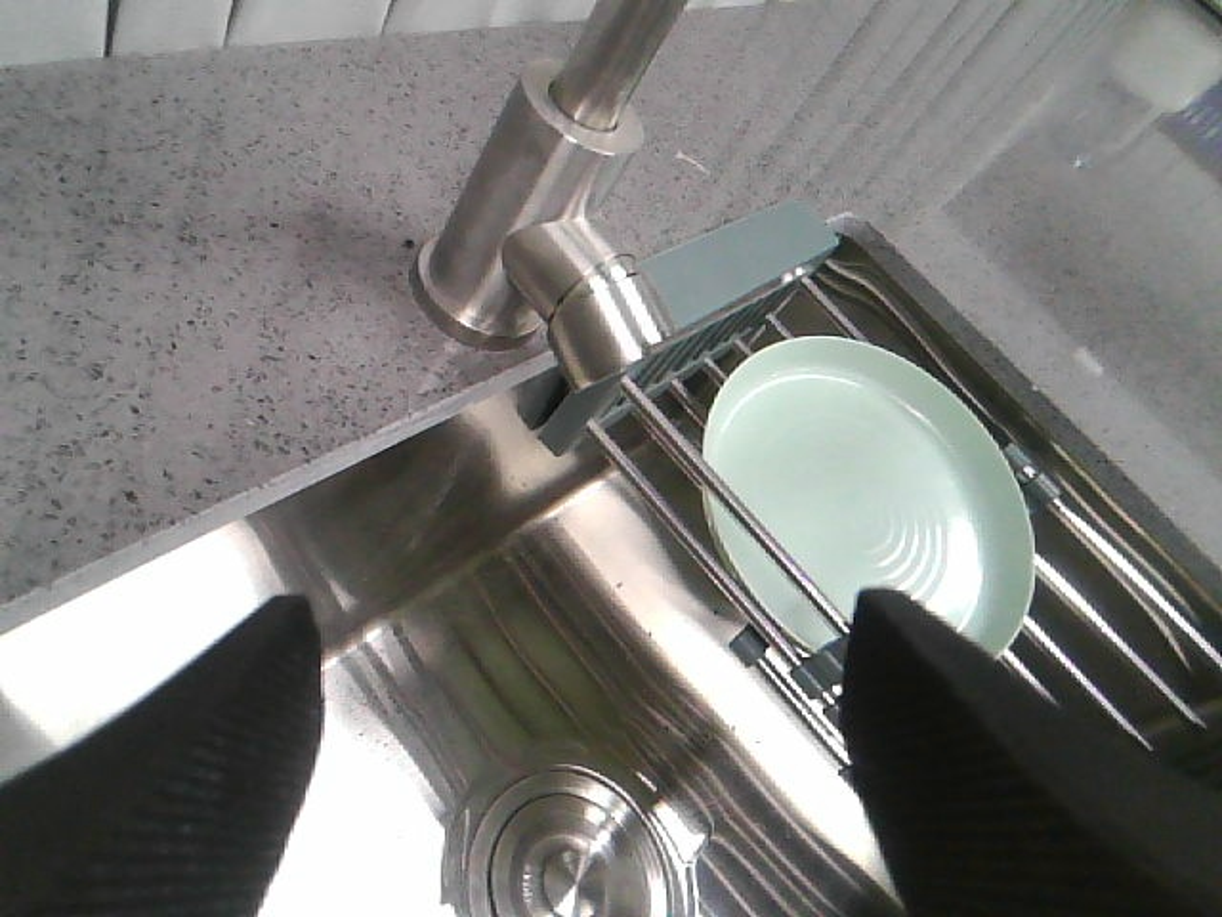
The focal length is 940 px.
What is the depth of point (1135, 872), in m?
0.062
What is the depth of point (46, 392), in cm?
26.2
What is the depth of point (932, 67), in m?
0.787
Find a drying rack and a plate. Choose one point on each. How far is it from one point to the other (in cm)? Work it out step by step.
Drying rack: pixel (1114, 644), depth ≈ 49.8 cm
Plate: pixel (871, 472), depth ≈ 49.3 cm
Difference across the image ≈ 15.6 cm
Depth difference = 49.8 - 49.3 = 0.5 cm
Distance = √(difference across the image² + depth difference²) = √(15.6² + 0.5²) = 15.6 cm
